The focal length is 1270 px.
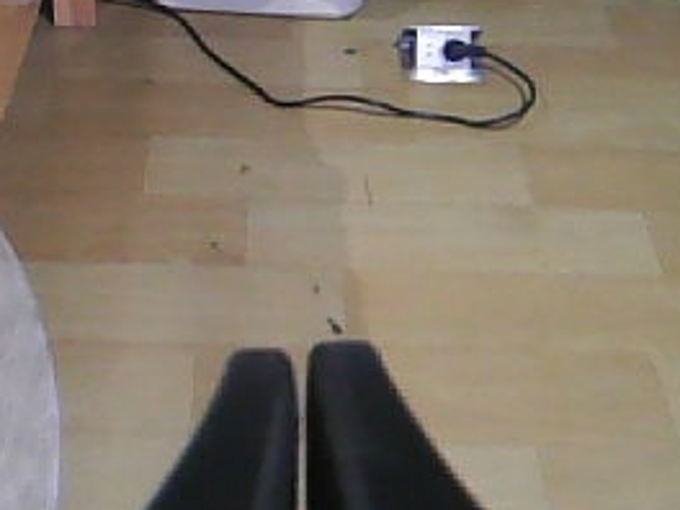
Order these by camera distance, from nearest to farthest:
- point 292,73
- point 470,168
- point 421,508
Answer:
1. point 421,508
2. point 470,168
3. point 292,73

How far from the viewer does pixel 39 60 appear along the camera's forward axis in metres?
1.818

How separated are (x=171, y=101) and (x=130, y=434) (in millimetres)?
597

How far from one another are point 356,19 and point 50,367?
839mm

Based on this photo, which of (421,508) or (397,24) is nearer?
(421,508)

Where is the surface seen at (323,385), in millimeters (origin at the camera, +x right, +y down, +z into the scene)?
(-1, 11, 110)

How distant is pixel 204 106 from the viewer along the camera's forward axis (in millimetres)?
1752

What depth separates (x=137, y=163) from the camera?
5.395 ft

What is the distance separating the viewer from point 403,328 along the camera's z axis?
1.451 m

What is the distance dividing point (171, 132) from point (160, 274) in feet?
0.932

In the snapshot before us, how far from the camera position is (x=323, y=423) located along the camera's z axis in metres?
0.103

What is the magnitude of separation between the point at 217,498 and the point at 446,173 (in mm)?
1592

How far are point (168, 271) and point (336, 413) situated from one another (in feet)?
4.615

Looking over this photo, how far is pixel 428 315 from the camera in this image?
1468 mm

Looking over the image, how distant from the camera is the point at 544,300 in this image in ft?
4.919

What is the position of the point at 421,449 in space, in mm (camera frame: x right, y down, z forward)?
(6, 14, 97)

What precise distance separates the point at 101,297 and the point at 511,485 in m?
0.498

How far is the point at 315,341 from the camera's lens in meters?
1.427

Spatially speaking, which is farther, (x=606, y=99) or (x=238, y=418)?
(x=606, y=99)

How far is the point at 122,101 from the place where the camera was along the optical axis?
175.1cm

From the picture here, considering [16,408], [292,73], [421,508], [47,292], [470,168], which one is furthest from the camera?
[292,73]

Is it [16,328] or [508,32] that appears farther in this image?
[508,32]

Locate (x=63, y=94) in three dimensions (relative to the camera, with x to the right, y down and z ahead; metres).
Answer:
(-0.387, -0.224, 1.758)
